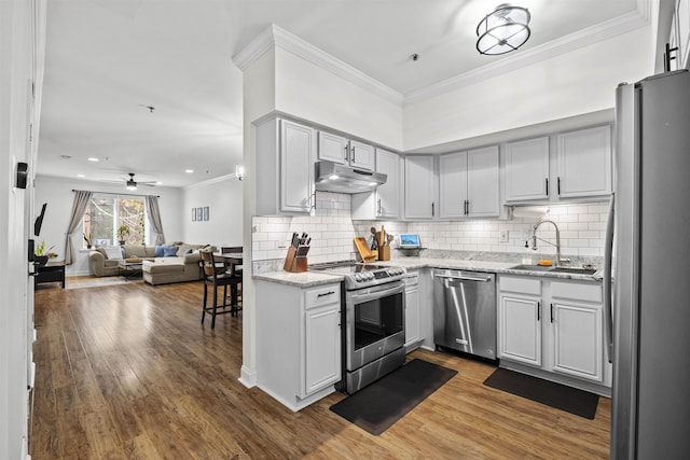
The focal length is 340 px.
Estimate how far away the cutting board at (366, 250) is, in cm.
382.0
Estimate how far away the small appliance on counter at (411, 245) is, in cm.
422.3
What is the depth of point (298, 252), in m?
2.96
